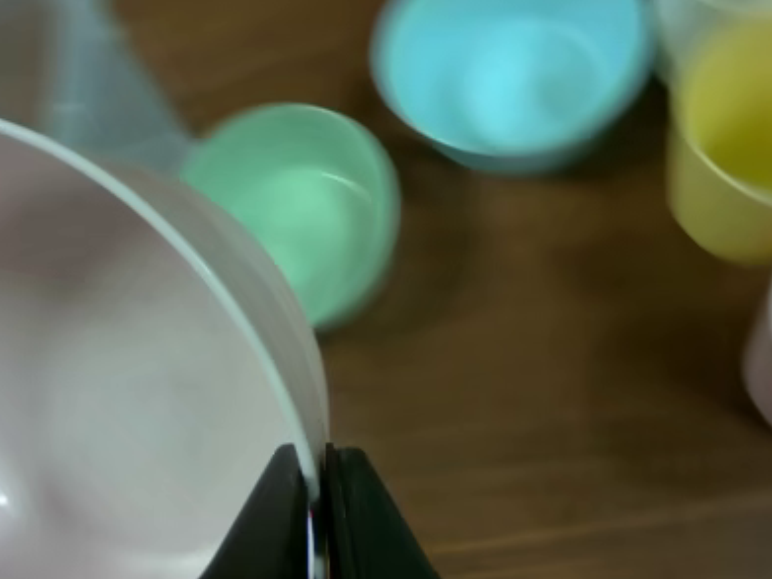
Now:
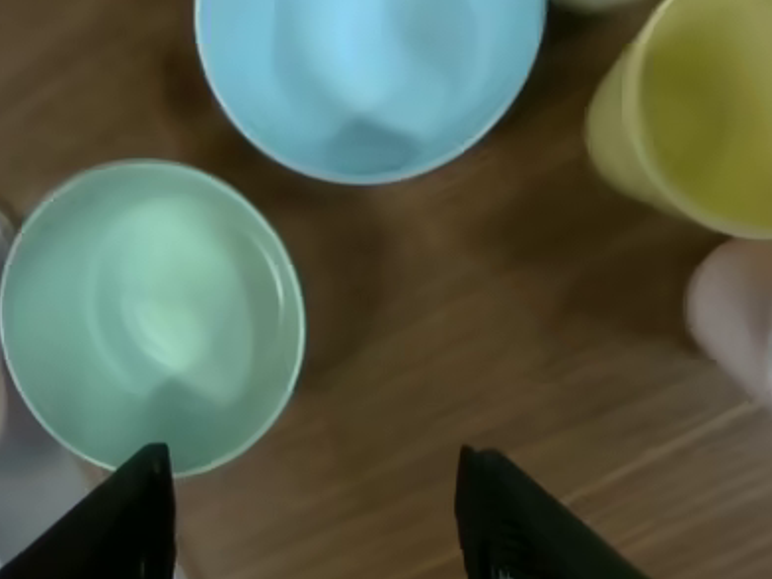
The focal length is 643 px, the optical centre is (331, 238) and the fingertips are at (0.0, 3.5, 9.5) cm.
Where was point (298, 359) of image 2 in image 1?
[363, 293]
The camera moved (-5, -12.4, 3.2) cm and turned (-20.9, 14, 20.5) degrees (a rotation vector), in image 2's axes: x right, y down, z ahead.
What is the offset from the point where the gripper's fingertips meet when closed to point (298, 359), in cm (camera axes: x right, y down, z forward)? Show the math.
In image 1: (363, 293)
Lens distortion: small
Without the rotation = (363, 293) rotated by (20.9, -14, -20.5) degrees = (179, 70)
Parallax in y = 70 - 359 = -289 px
Pixels from centre = 70 - 238 = -168 px
Depth = (focal length · move down - pixels from centre · move ahead) / parallax = (643 · (-12.4) - (-168) · 3.2) / (-289) = (-7973.2 - (-537.6)) / (-289) = -7435.6 / (-289) = 25.7 cm
Right of the camera = (x - centre x) · depth / focal length = (298 - 331) · 25.7 / 643 = -1.3 cm
Down from the camera = (y - centre y) · depth / focal length = (359 - 238) · 25.7 / 643 = 4.8 cm
Offset = (right, down, depth) - fingertips = (-1.3, 4.8, 25.7) - (0.0, 3.5, 9.5) = (-1.3, 1.3, 16.2) cm
Would the fingertips close on that exact spot? no
